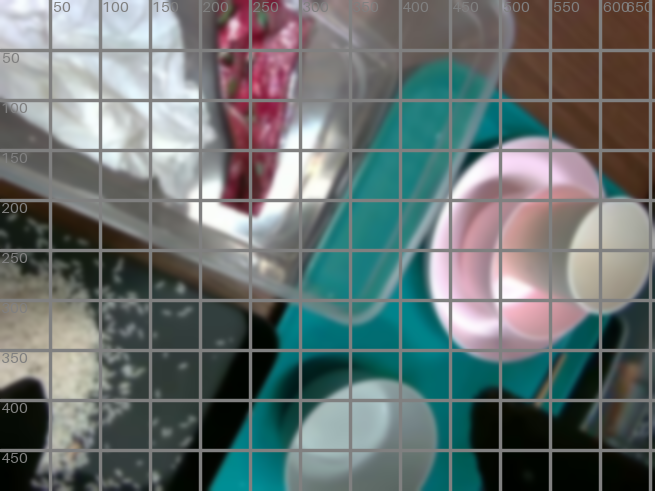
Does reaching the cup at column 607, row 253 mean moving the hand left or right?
Right.
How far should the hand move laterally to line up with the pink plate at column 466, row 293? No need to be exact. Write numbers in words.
Right seventeen centimetres.
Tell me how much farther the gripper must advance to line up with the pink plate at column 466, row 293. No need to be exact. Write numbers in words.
Twenty-four centimetres.
